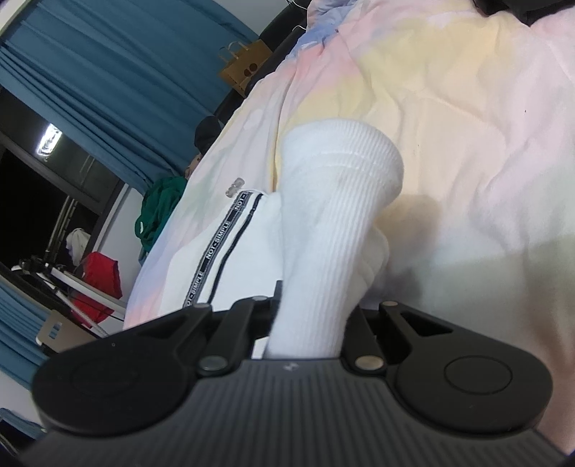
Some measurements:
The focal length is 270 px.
What's the depth to the spot at <207, 111>? I need it in cm. A rough figure will do. Tell me briefly.
=> 158 centimeters or so.
From where this photo was taken, how far away is the spot at <437, 125>? I need it in cm. A rough figure will do. Tell me briefly.
=> The spot at <437, 125> sits about 19 centimeters away.
How far from the camera would you say the spot at <156, 209> is? I need it in cm. A rough figure will do. Tell me briefly.
=> Maybe 125 centimeters.
The spot at <507, 226> and the spot at <95, 311>: which is further from the camera? Tell me briefly.
=> I think the spot at <95, 311>.
In this picture, how far from the camera is the spot at <500, 272>? I need it in cm. A rough figure will do. Tell me briefly.
=> Approximately 11 centimeters.
